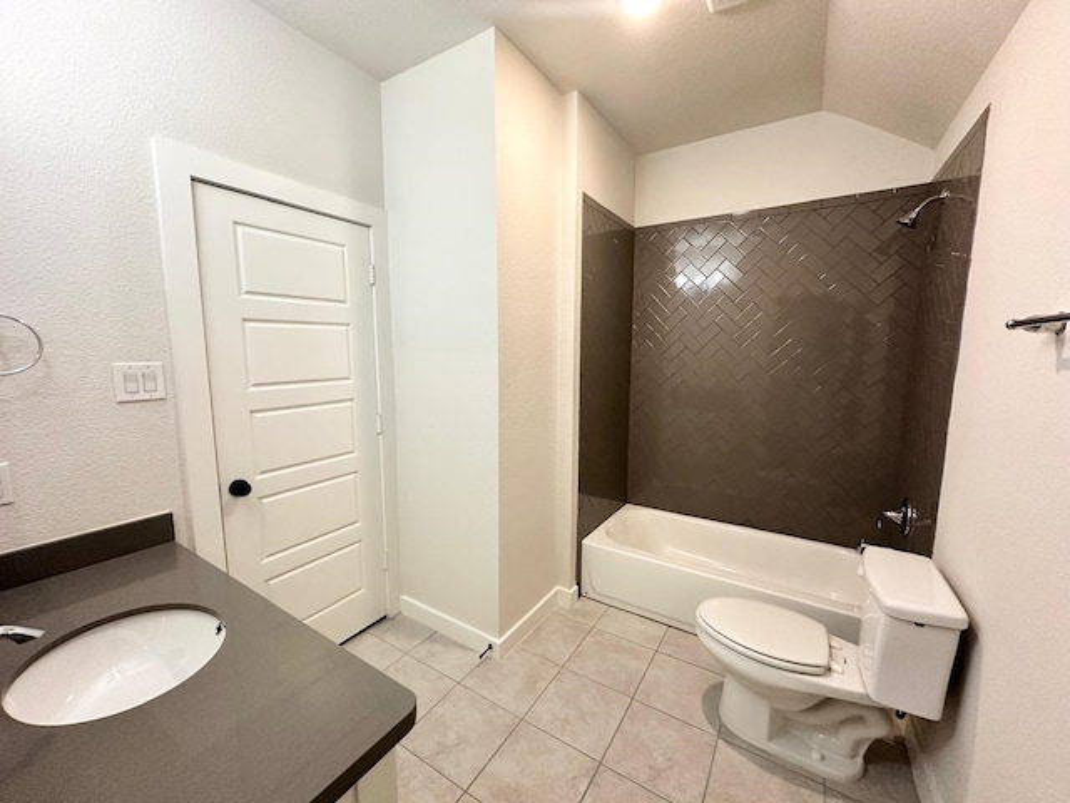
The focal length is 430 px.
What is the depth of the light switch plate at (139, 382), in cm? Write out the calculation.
Endpoints: (113, 382), (165, 382)
Actual size ≈ 16.1 cm
Size in pixels = 165 − 113 = 52 px
Depth = focal length × actual size ÷ size in pixels = 430 × 16.1 ÷ 52 = 133.1 cm
